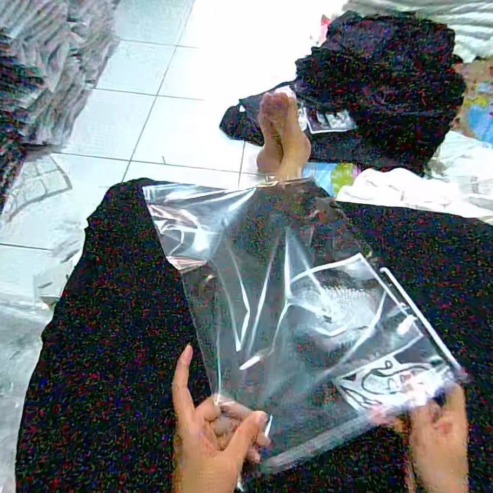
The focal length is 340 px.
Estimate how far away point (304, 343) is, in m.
0.40
